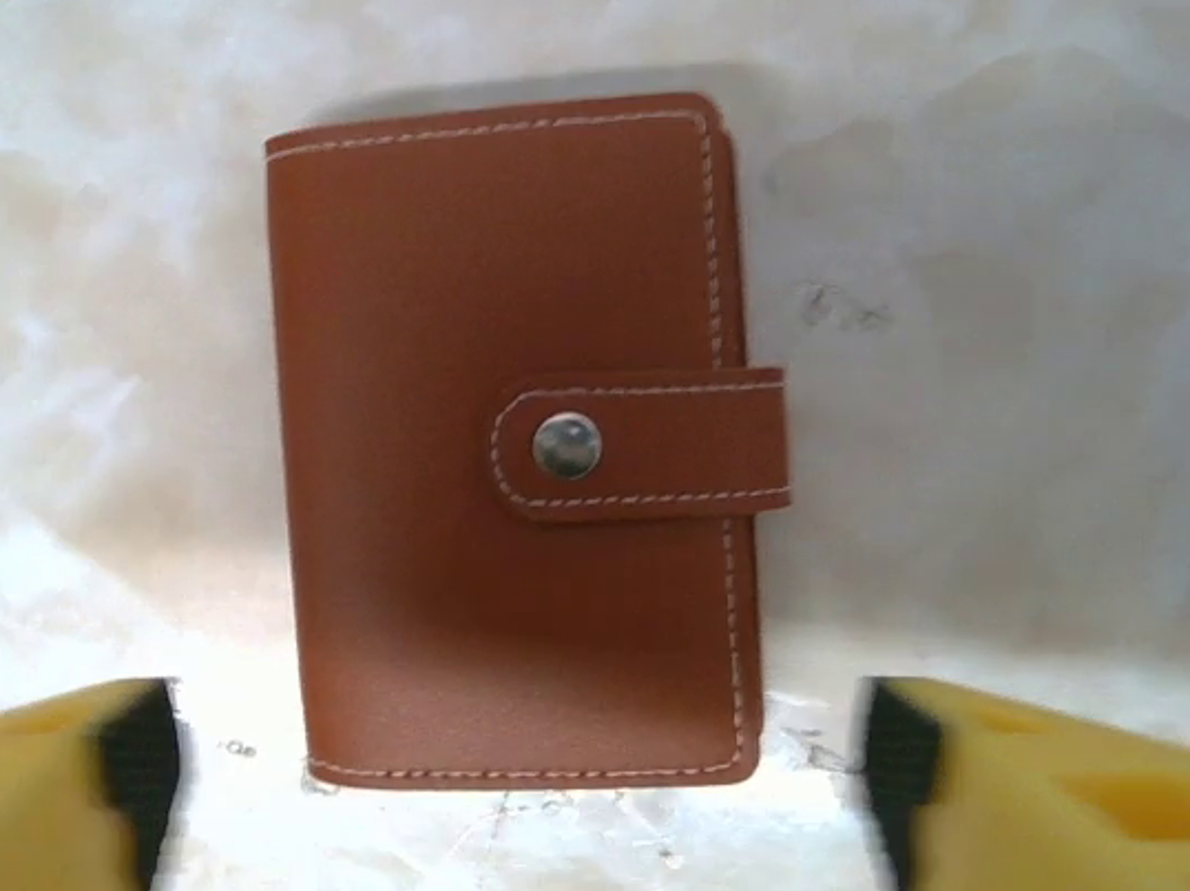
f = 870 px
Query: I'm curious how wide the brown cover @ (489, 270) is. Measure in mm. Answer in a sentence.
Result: The brown cover @ (489, 270) measures 76mm across.
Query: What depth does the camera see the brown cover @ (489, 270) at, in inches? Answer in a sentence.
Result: The brown cover @ (489, 270) has a depth from the camera of 5in.
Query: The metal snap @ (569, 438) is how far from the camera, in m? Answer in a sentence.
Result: Relative to the camera, the metal snap @ (569, 438) sits at a depth of 0.13m.
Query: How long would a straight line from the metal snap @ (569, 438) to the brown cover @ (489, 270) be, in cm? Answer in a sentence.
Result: The straight-line distance between the metal snap @ (569, 438) and the brown cover @ (489, 270) is 3cm.
